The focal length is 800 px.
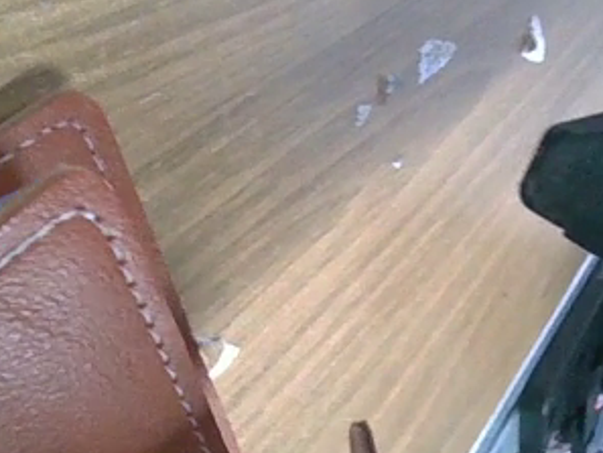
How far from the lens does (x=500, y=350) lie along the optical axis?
26.6 cm

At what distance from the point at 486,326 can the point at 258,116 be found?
142 mm

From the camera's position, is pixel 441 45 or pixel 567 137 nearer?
pixel 567 137

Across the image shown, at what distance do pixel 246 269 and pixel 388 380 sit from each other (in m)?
0.072

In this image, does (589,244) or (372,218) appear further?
(372,218)

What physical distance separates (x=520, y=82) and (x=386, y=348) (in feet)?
0.303

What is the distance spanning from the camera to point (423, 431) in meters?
0.222

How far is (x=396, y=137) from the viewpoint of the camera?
0.174 m

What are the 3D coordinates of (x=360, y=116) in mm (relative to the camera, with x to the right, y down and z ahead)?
(12, -21, 160)

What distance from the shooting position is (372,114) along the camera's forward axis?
164 mm

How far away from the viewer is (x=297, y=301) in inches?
6.01

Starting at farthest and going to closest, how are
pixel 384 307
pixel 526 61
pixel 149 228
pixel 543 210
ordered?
pixel 526 61
pixel 384 307
pixel 543 210
pixel 149 228

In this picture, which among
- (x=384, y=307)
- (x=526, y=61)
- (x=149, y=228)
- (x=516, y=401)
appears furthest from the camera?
(x=516, y=401)

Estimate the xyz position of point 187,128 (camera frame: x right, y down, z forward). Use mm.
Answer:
(-17, -14, 119)

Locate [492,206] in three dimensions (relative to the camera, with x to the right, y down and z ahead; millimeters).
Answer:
(56, -6, 233)

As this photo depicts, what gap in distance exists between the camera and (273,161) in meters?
0.138

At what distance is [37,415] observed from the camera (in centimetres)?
8.5

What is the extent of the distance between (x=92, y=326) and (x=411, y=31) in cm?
10.8

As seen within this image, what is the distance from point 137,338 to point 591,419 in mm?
305

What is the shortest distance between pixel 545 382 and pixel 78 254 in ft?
0.830

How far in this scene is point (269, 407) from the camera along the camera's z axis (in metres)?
0.151

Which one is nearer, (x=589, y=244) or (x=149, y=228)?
(x=149, y=228)

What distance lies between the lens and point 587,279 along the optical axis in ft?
1.160
